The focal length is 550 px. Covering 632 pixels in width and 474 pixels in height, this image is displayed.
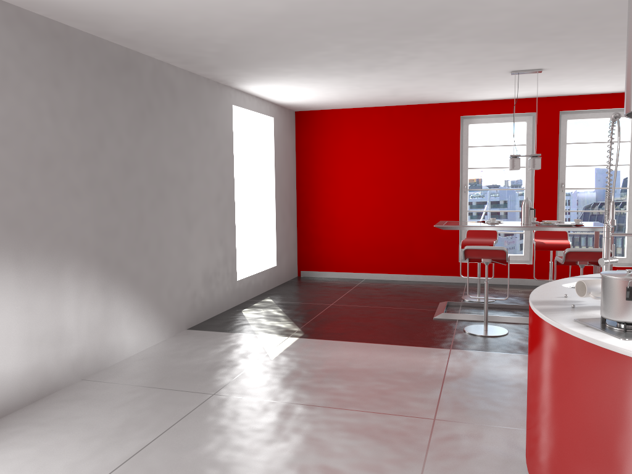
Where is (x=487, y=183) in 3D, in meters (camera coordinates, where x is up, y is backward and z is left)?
(0.77, -7.89, -2.48)

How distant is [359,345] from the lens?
492 centimetres

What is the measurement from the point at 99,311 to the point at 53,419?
3.41 ft

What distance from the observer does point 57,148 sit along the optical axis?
151 inches

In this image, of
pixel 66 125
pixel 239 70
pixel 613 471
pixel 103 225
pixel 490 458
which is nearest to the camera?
pixel 613 471

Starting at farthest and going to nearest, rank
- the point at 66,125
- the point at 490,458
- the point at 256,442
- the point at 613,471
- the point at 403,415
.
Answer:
the point at 66,125, the point at 403,415, the point at 256,442, the point at 490,458, the point at 613,471

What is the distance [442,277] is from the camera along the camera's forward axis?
26.5ft

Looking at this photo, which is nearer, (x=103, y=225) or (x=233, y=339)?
(x=103, y=225)

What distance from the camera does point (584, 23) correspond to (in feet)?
13.3

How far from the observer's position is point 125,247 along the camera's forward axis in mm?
4592

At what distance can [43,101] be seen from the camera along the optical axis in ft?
12.2

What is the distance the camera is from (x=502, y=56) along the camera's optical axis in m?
5.06

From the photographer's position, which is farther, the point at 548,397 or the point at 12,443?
the point at 12,443

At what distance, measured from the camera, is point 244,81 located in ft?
20.0

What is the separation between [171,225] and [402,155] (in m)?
4.05

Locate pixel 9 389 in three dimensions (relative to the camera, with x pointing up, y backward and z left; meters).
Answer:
(-0.98, -3.49, 1.96)

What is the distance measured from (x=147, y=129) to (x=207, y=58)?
856mm

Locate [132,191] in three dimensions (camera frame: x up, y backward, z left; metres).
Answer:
(0.39, -4.67, 1.57)

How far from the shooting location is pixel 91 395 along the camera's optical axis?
12.4 feet

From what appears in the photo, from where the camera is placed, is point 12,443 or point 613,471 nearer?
point 613,471

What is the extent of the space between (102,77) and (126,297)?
70.6 inches

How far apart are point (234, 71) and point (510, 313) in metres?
3.94

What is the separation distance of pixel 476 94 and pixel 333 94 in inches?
74.1
